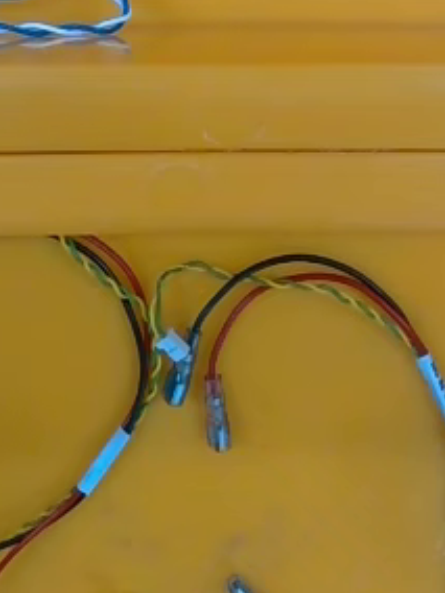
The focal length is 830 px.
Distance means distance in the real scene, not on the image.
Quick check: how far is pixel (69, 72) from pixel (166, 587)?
My estimate is 17.3 cm.
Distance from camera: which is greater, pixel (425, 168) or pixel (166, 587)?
Pixel (166, 587), by depth.
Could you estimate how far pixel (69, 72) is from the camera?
I'd estimate 14.4 cm.
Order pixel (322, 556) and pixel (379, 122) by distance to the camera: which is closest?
Pixel (379, 122) is closest.
